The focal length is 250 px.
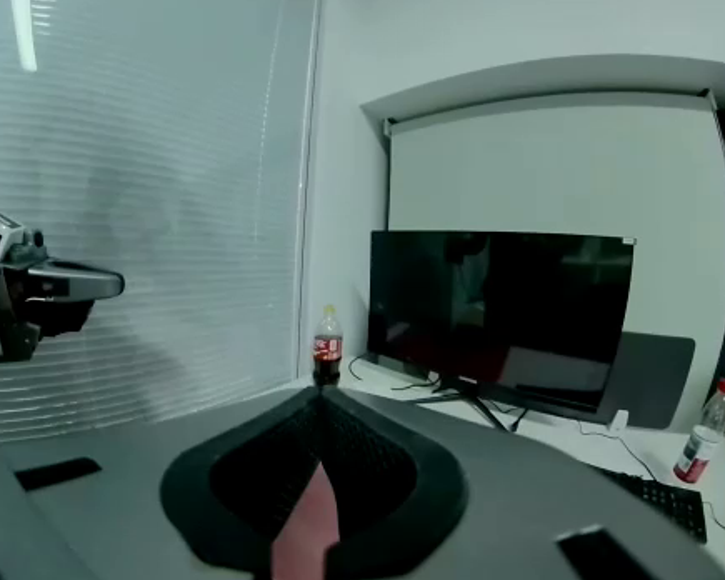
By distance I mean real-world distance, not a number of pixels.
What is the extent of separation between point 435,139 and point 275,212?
62.2cm

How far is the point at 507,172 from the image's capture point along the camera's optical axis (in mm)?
695

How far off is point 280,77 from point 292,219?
0.45 metres

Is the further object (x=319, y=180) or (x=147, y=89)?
(x=319, y=180)

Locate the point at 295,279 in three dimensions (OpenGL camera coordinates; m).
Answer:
(-0.203, 0.032, -0.747)

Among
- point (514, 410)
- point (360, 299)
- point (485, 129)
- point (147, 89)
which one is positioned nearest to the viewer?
point (147, 89)

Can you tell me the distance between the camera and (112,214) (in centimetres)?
32.7

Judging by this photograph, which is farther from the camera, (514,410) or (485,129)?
(485,129)

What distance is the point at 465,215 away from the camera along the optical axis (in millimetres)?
791

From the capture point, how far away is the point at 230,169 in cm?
52.5

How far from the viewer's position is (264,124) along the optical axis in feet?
1.88

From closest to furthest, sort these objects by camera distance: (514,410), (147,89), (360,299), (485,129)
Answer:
(147,89)
(514,410)
(485,129)
(360,299)

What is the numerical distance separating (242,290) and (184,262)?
0.17m

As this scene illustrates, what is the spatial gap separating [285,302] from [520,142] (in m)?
0.88

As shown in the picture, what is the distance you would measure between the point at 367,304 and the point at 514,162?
745mm

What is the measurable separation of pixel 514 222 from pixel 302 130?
0.71 metres

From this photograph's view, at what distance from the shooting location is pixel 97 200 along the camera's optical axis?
0.30 metres

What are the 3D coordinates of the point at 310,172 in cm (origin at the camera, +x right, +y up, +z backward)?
(-15.5, 36.6, -71.9)

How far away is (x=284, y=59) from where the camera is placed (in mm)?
574

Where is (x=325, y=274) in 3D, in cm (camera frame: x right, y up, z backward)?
(-12.2, 5.3, -83.3)

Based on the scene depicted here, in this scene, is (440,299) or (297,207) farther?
(297,207)

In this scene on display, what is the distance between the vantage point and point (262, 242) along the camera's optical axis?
0.63 metres

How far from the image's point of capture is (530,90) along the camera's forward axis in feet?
1.94
